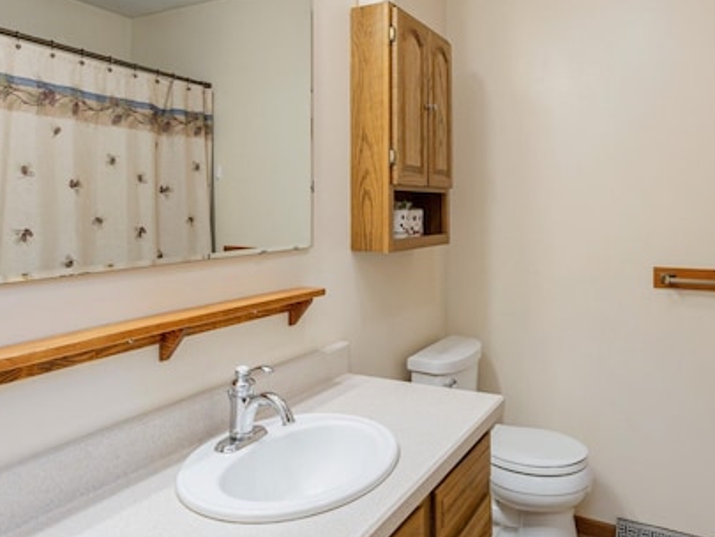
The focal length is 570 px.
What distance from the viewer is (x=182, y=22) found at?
1233 mm

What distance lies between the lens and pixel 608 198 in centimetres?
211

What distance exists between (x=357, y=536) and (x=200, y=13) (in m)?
1.10

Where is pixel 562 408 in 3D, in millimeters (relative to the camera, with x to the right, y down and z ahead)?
(821, 553, 2281)

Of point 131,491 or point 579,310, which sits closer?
point 131,491

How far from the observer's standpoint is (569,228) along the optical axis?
2194mm

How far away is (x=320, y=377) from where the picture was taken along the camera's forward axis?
1623mm

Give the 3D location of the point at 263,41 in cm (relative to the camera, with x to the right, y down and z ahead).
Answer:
(-24, -58, 145)

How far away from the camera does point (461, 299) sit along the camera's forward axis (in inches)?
96.9

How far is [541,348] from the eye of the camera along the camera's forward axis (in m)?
2.30

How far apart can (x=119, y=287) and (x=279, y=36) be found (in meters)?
0.77

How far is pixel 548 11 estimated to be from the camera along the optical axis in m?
2.15

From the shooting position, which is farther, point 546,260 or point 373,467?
point 546,260

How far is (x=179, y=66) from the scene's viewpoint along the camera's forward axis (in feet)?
4.05

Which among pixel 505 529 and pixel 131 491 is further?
pixel 505 529

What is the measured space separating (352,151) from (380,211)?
211 millimetres

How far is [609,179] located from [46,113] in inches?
72.8

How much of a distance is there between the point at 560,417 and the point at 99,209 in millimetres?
1889

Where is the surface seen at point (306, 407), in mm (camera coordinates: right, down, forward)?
(-121, 338, 1473)

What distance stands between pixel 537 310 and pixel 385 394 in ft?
3.31

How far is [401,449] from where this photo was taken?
1.19m
